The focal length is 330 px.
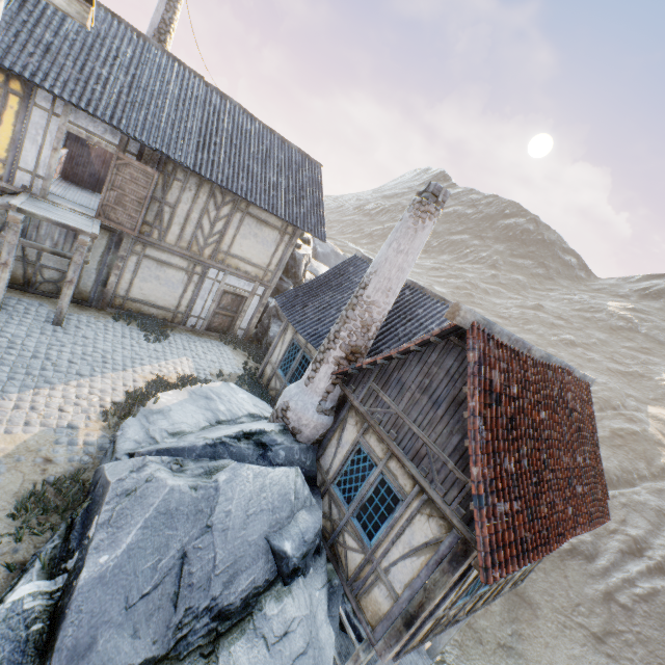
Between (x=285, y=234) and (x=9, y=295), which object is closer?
(x=9, y=295)

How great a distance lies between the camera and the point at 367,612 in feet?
20.9

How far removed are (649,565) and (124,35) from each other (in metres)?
40.4

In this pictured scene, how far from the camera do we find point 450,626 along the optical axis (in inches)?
280

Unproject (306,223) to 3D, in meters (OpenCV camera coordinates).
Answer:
(-1.11, -4.53, 13.88)

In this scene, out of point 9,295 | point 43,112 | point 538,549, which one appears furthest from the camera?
point 9,295

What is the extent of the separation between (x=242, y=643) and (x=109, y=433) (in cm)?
498

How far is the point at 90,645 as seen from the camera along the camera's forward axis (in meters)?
3.94

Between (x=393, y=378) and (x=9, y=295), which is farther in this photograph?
(x=9, y=295)

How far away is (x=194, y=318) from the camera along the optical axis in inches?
544

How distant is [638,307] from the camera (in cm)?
7419

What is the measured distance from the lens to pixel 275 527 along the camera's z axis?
6.30m

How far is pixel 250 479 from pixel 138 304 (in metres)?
9.32

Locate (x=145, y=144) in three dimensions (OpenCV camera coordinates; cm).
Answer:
(-555, -558, 990)

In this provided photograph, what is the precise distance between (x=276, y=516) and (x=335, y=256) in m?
36.4

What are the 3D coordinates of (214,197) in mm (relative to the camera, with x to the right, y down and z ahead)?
(-4259, -4859, 12008)

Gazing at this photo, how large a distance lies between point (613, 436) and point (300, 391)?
4133 centimetres

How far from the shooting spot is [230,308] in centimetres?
1445

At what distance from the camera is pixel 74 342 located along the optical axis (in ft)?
31.6

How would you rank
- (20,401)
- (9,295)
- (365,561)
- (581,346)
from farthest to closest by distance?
(581,346)
(9,295)
(20,401)
(365,561)

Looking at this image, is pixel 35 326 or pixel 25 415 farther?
pixel 35 326

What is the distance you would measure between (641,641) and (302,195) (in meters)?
31.4

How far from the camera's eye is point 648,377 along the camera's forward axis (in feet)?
163
